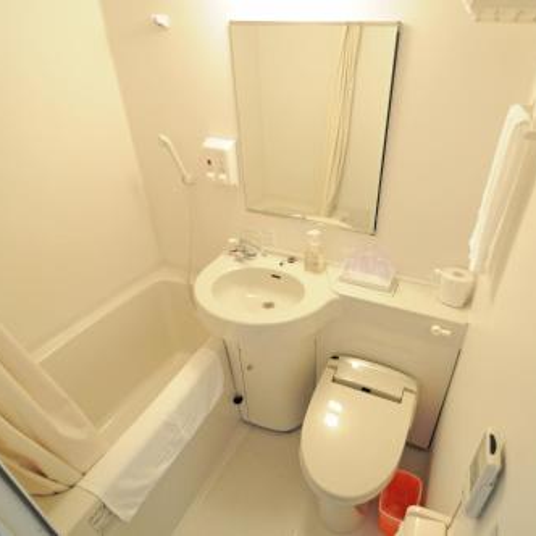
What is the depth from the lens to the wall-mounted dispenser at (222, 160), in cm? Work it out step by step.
Opposite edges: (221, 136), (221, 183)
Actual size across the line of sight ≈ 19.2 cm
Apparent size = 183 - 136 = 47 px
Focal length ≈ 340 px
Distance from the camera = focal length * actual size / apparent size = 340 * 19.2 / 47 = 138.9 cm
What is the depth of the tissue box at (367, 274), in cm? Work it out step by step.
Opposite edges: (342, 264), (396, 277)
Actual size across the line of sight ≈ 22.4 cm
Apparent size = sqrt((396 - 342)^2 + (277 - 264)^2) = 56 px
Distance from the camera = focal length * actual size / apparent size = 340 * 22.4 / 56 = 136.0 cm
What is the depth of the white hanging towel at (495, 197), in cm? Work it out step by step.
Opposite edges: (521, 104), (470, 270)
Actual size across the line of sight ≈ 39.7 cm
Apparent size = sqrt((521 - 470)^2 + (270 - 104)^2) = 174 px
Distance from the camera = focal length * actual size / apparent size = 340 * 39.7 / 174 = 77.6 cm
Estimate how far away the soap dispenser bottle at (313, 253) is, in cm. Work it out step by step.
Opposite edges: (312, 228), (315, 273)
Actual size across the line of sight ≈ 18.1 cm
Apparent size = sqrt((315 - 312)^2 + (273 - 228)^2) = 45 px
Distance from the camera = focal length * actual size / apparent size = 340 * 18.1 / 45 = 136.8 cm
